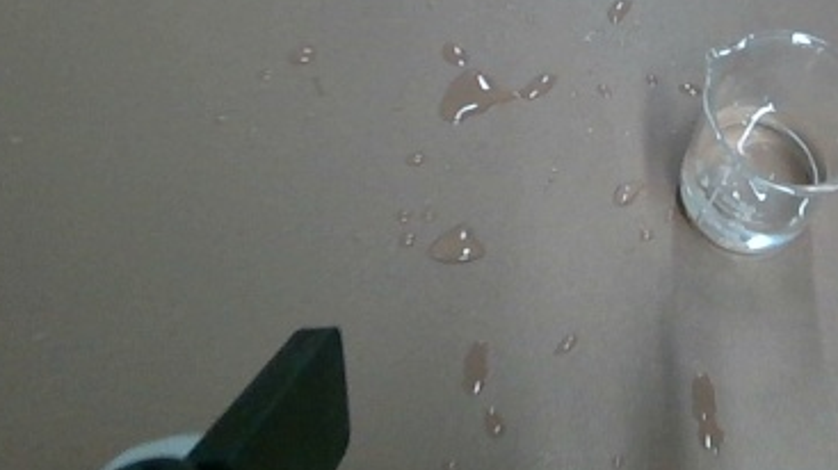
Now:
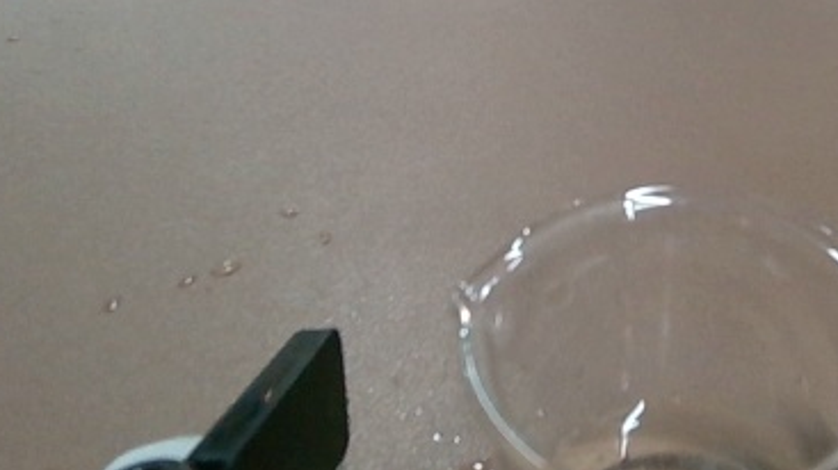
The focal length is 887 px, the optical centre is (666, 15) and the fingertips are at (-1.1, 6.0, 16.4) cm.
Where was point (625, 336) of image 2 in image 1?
[775, 79]
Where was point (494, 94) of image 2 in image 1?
out of view
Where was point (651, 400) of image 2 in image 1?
[776, 105]
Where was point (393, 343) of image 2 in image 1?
[665, 4]
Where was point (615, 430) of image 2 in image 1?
[755, 112]
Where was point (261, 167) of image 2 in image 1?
out of view
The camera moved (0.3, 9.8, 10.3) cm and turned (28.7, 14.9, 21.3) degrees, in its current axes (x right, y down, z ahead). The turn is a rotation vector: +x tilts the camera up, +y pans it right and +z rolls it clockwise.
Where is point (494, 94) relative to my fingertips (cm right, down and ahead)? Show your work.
In image 1: out of view, so can't triangulate
Depth ≈ 26.1 cm
Right of the camera = (x - centre x) * depth / focal length = (494 - 666) * 26.1 / 887 = -5.1 cm
Down from the camera = (y - centre y) * depth / focal length = (94 - 15) * 26.1 / 887 = 2.3 cm
From the fingertips = (right, down, depth) - fingertips = (-5.1, 2.3, 26.1) - (-1.1, 6.0, 16.4) = (-4.0, -3.7, 9.7) cm
Is that point where the fingertips would close? no
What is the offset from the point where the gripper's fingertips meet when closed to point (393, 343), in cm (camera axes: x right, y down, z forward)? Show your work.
In image 1: (665, 4)
Lens distortion: small
Without the rotation = (665, 4) rotated by (-28.7, -14.9, -21.3) degrees = (502, 536)
Shift in y = 536 - 343 = 193 px
Pixels from centre = 536 - 15 = 521 px
Depth = (focal length * move down - pixels from centre * move ahead) / shift = (887 * 9.8 - 521 * 10.3) / 193 = (8692.6 - 5366.3) / 193 = 3326.3 / 193 = 17.2 cm
Right of the camera = (x - centre x) * depth / focal length = (393 - 666) * 17.2 / 887 = -5.3 cm
Down from the camera = (y - centre y) * depth / focal length = (343 - 15) * 17.2 / 887 = 6.4 cm
From the fingertips = (right, down, depth) - fingertips = (-5.3, 6.4, 17.2) - (-1.1, 6.0, 16.4) = (-4.2, 0.4, 0.8) cm
Is that point where the fingertips would close? maybe
